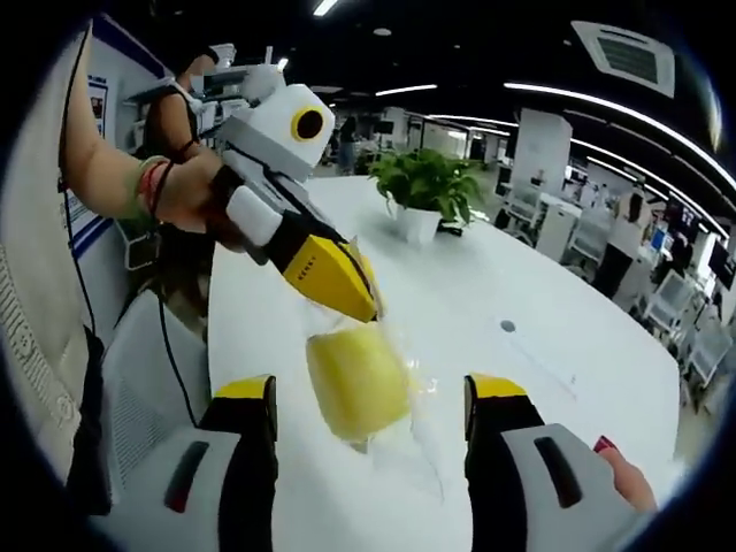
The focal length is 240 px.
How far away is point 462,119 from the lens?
182.33 inches

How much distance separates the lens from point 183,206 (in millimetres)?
147

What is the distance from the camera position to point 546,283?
0.661 m

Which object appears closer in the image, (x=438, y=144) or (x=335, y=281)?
(x=335, y=281)

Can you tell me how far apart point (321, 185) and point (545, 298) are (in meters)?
1.442

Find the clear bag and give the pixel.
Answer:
(397, 430)

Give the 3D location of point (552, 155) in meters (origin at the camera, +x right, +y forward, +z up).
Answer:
(3.834, 3.578, 2.450)

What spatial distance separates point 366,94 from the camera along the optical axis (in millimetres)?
4700

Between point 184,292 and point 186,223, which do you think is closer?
point 186,223

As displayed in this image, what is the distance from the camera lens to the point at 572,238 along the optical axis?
6.976ft

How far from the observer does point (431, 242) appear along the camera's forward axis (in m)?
0.841

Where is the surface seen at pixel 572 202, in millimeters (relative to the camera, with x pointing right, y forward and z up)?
(4281, 3655, 1472)

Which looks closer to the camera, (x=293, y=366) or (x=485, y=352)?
(x=293, y=366)

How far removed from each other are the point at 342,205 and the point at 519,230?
2.750 m

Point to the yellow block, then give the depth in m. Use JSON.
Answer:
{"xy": [359, 381], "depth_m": 0.119}

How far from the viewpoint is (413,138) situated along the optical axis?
5.248 meters

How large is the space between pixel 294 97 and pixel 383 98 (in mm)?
6214

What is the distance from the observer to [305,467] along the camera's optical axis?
9.09 inches

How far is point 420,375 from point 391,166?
0.622m
